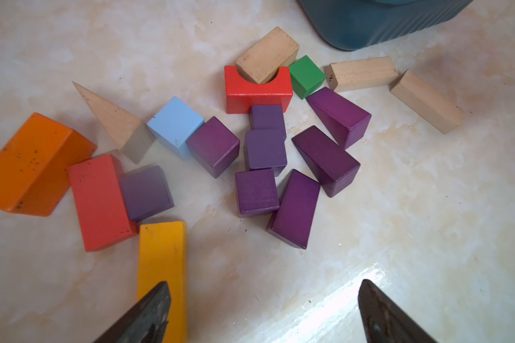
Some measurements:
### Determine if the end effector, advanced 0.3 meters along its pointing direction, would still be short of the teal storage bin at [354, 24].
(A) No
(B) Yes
A

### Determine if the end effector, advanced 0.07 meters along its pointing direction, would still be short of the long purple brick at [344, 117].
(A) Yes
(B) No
A

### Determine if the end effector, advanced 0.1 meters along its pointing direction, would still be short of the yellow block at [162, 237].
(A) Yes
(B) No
B

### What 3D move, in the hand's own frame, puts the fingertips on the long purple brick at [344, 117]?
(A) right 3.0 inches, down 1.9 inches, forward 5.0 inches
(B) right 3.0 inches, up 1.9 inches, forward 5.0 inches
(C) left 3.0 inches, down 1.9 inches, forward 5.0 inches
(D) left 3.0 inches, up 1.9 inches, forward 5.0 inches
B

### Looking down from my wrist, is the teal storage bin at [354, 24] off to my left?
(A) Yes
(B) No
B

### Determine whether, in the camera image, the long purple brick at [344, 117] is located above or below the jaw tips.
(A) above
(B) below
A

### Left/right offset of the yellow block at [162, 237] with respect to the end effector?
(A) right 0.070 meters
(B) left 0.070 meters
B

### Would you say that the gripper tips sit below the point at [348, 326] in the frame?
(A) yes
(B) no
B

